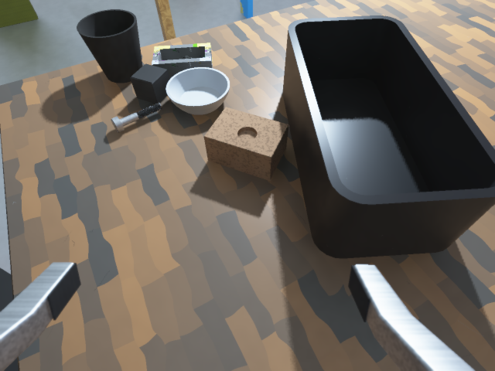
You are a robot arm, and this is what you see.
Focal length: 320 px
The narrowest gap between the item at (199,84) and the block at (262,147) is 3.1 centimeters.
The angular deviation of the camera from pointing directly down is 37°.
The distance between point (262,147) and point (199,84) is 18.5 centimeters.
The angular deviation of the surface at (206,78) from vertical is 28°.
